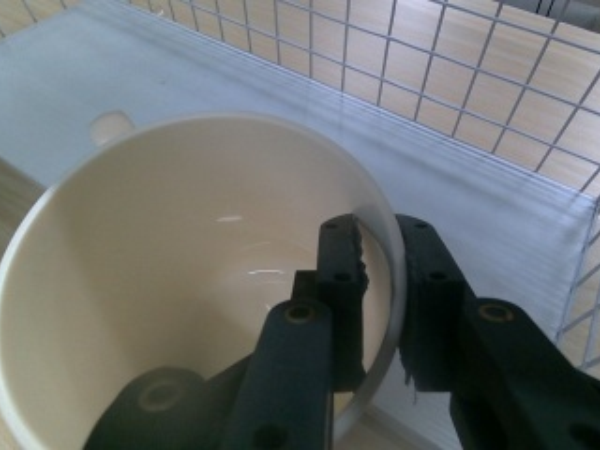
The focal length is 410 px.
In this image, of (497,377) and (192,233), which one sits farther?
(192,233)

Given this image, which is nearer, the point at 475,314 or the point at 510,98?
the point at 475,314

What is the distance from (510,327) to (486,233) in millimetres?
146

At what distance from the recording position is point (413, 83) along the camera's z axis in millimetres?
288

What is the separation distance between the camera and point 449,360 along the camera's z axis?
0.246ft

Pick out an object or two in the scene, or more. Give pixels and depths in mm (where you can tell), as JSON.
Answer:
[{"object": "mug", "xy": [194, 282], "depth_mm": 175}, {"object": "white shelf", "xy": [250, 104]}]

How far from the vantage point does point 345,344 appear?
7.6 cm

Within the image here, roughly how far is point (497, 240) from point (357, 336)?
14.5cm

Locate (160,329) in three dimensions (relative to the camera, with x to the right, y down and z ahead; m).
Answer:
(-0.054, 0.041, 0.165)

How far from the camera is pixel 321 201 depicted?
140 millimetres

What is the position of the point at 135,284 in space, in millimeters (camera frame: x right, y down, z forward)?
(-58, 21, 151)

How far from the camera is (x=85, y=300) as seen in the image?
0.122 m

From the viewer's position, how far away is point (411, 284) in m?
0.079

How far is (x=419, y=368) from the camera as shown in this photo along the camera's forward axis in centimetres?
7.6

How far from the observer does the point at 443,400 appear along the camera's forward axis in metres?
0.152

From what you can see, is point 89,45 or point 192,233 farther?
point 89,45

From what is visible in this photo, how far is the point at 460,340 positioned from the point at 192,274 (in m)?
0.127

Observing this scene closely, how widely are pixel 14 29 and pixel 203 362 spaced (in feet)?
1.078
